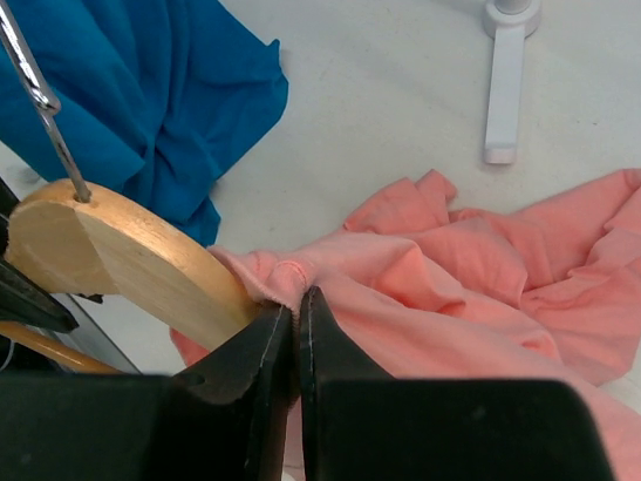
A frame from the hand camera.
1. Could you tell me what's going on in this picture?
A dark gripper is pinching a piece of pink fabric beside a wooden hanger with a metal hook, with a blue cloth and a white object on the pale surface around it.
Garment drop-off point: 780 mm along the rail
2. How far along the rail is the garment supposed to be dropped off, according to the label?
780 mm
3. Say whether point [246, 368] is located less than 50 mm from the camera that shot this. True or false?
False.
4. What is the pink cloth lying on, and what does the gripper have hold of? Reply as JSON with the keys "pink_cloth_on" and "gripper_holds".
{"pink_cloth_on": "white surface", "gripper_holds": "pink cloth"}
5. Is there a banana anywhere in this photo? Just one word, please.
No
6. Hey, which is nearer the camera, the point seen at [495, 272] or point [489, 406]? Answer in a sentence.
Of the point seen at [495, 272] and point [489, 406], the one in front from the camera's view is point [489, 406].
